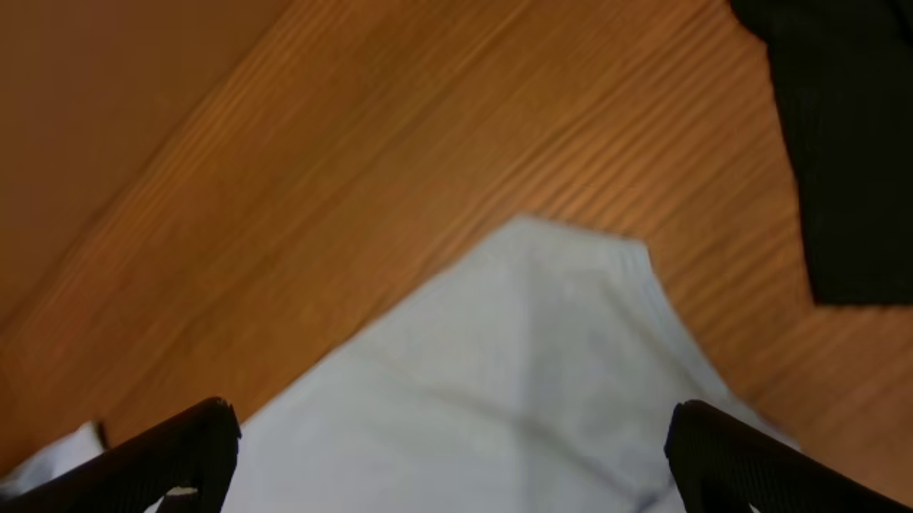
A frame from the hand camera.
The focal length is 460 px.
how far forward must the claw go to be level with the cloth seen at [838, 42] 208 mm
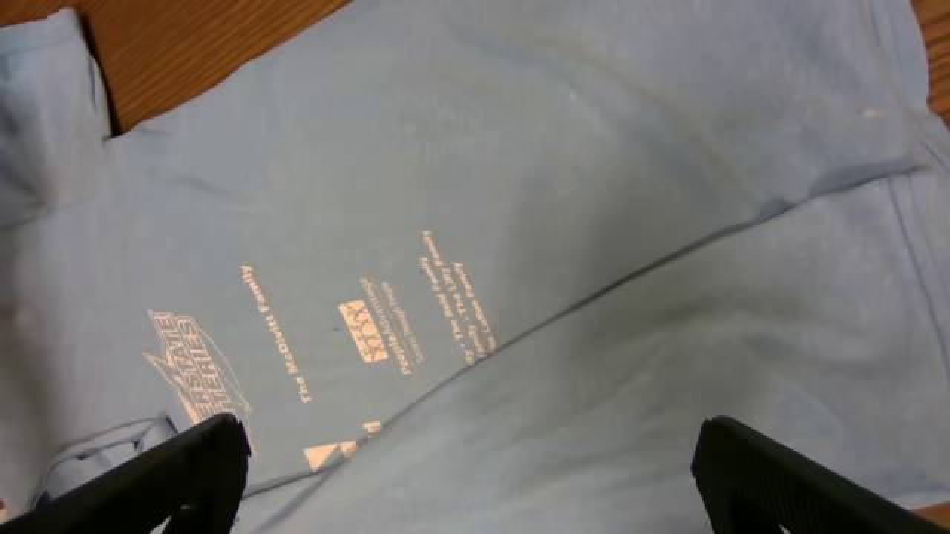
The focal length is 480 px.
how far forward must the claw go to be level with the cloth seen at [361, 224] 197 mm
